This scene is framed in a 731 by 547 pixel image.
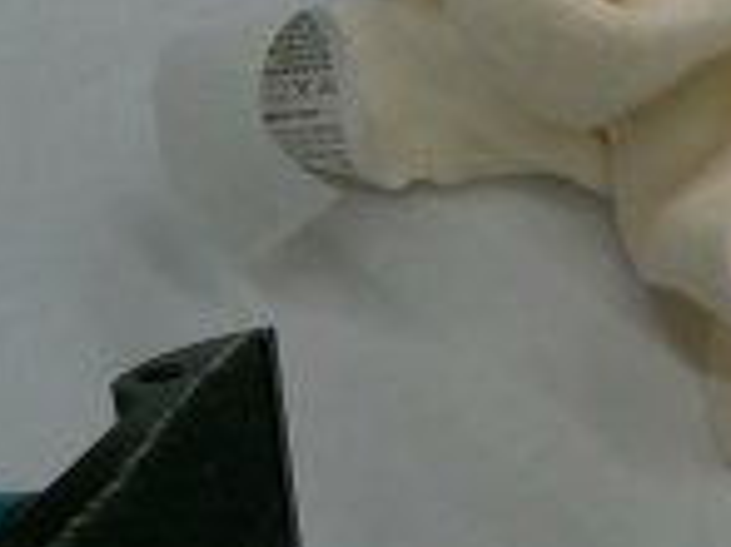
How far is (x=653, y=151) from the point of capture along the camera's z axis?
0.177 m

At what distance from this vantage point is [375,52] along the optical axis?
20.8cm

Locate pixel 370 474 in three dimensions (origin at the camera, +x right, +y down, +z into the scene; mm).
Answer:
(1, 31, 170)

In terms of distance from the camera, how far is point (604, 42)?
14.9cm

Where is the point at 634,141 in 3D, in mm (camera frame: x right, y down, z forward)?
(46, -23, 181)

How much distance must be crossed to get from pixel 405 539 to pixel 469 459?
16 millimetres

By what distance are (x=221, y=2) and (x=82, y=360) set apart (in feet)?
0.330

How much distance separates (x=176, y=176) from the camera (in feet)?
0.696

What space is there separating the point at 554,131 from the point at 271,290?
0.058 metres

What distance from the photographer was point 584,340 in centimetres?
18.1

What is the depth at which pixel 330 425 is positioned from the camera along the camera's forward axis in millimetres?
177

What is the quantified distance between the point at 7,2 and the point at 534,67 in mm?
154

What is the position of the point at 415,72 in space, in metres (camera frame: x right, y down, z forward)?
(0.010, -0.037, 0.208)

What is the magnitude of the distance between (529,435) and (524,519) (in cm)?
1.5

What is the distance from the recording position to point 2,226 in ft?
0.719

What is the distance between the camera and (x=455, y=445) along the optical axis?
171 mm

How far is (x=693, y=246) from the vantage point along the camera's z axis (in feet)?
0.485

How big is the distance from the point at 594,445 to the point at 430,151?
6.8 cm
